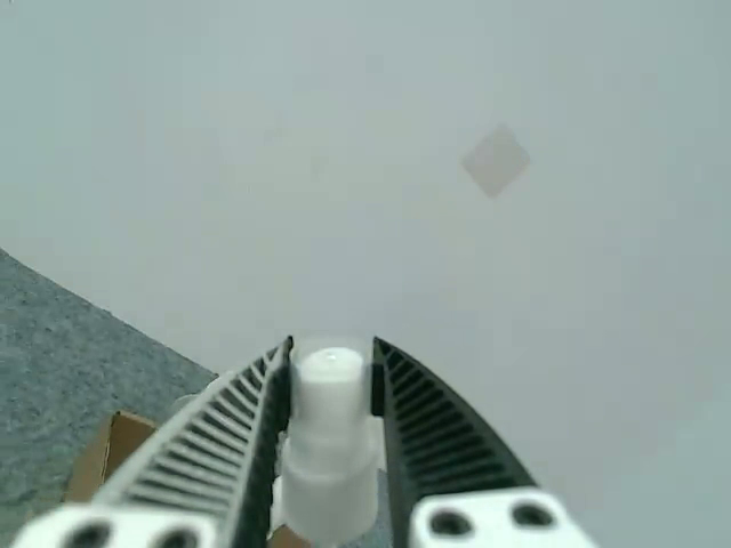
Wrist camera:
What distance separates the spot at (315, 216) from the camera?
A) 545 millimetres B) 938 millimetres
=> A)
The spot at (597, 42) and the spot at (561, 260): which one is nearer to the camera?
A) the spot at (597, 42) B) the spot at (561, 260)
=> A)
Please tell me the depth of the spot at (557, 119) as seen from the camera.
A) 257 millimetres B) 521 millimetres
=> B)
